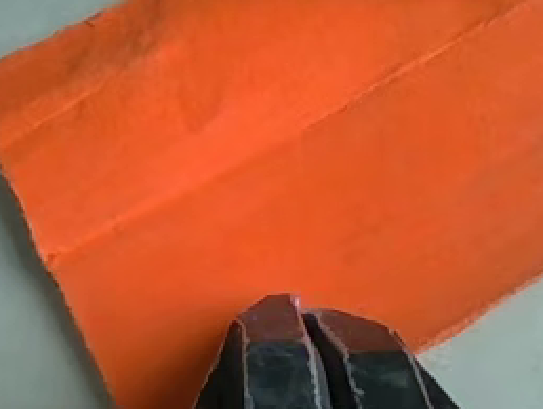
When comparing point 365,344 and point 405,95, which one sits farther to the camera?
point 405,95

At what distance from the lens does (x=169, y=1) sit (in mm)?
133

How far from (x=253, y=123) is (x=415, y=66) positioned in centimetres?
2.6

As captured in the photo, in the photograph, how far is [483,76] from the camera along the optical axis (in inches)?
4.80

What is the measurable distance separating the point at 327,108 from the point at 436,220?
0.077 feet

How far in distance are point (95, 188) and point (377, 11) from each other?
0.167ft

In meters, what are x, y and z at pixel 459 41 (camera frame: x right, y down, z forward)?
(0.028, -0.024, 0.125)

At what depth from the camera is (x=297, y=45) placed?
0.127 m

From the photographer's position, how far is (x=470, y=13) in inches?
5.00

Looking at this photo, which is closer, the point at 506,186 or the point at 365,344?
the point at 365,344

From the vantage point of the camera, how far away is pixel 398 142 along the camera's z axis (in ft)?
0.389

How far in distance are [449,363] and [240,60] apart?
0.181ft

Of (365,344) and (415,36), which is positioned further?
(415,36)

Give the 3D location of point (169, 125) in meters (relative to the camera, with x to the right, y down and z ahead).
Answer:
(-0.015, -0.012, 0.123)

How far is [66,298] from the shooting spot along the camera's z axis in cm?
11.1

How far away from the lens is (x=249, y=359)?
7.8 cm

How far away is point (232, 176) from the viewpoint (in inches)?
4.64

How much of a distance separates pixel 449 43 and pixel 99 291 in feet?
0.207

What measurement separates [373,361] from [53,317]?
0.049m

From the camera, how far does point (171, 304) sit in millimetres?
110

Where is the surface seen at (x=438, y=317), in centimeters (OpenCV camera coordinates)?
(2.1, 1.5, 10.6)
